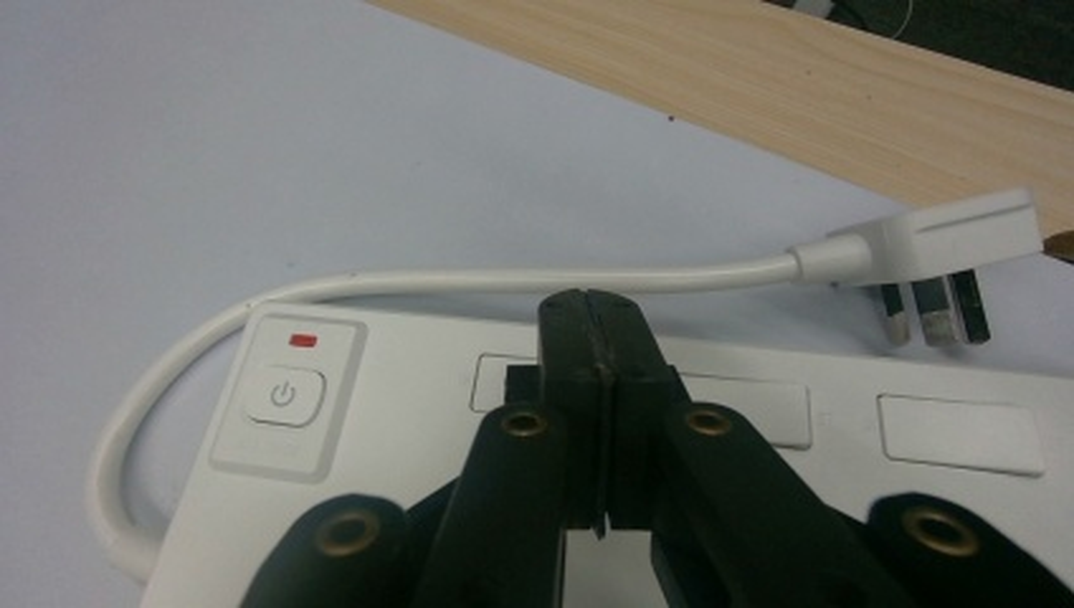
With respect to the power button, the plug is positioned to the right in the frame.
For the red light to be centred across the width of the image, it must move to the right.
If the plug were picked up and set down at the power strip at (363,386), it would have traveled across the image to the left.
The answer for where the plug is vertically in the image relative to the power button is up.
The way the plug must go, vertically in the frame, to land at the red light is down.
In image terms, the vertical direction the plug must move to reach the power strip is down.
